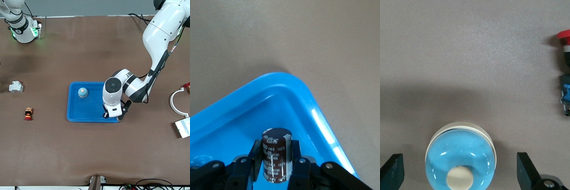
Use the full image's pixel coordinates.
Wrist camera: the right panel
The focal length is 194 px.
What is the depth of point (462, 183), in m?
0.142
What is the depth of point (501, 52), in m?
0.173
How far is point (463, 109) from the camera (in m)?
0.177
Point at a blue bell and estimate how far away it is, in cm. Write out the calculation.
Pixel: (461, 168)
Endpoints: (425, 161), (495, 161)
Size in the image = 495 − 425 = 70 px
Physical size ≈ 5.6 cm
Depth = focal length × physical size ÷ size in the image = 194 × 5.6 ÷ 70 = 15.5 cm
